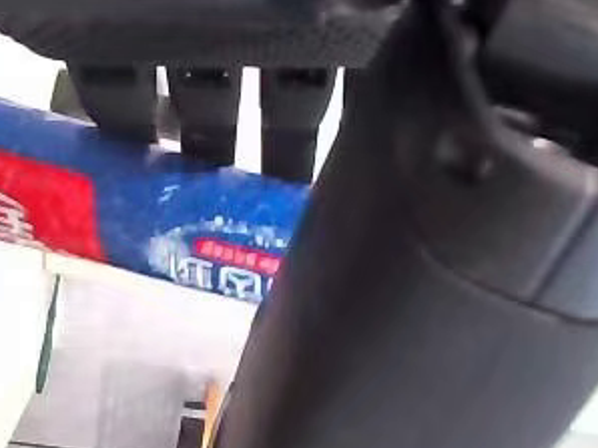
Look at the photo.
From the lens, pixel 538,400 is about 0.063 metres away.
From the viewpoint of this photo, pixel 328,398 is 0.069 metres away.
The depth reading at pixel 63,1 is 0.052 metres.
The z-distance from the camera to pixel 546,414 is 0.064 metres.
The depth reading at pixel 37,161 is 0.141 metres.
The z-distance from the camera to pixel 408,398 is 0.065 metres.
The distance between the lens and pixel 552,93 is 0.056 metres.
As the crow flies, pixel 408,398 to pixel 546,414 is 0.014 metres.
